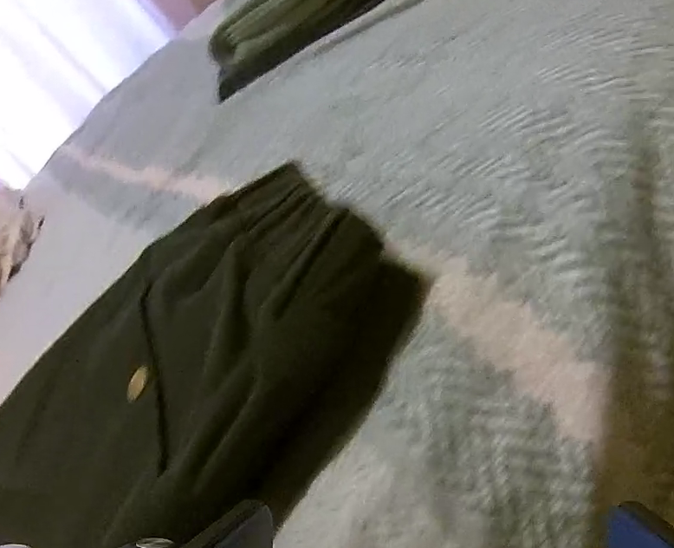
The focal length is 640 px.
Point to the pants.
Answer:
[199,347]

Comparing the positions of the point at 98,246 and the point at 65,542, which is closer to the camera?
the point at 65,542

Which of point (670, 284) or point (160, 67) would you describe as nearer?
point (670, 284)

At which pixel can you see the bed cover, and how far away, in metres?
(614, 172), 0.221 metres

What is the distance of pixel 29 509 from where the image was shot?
302mm

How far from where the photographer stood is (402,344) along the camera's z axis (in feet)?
0.746

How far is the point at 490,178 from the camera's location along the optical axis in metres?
0.255

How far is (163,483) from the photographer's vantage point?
228 millimetres

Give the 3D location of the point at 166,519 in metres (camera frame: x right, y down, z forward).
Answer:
(-0.065, 0.089, 0.219)

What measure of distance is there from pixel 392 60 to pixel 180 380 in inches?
11.50

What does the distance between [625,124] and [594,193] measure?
0.040 m

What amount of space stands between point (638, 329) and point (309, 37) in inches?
21.42

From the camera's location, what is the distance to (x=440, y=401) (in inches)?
7.89

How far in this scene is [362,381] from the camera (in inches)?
8.96

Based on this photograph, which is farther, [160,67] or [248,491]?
[160,67]

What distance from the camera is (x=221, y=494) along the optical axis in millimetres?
216

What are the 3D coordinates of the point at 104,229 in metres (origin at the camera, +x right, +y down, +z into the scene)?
(-0.250, -0.051, 0.653)

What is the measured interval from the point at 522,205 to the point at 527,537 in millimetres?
120

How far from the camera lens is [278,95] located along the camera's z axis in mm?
566
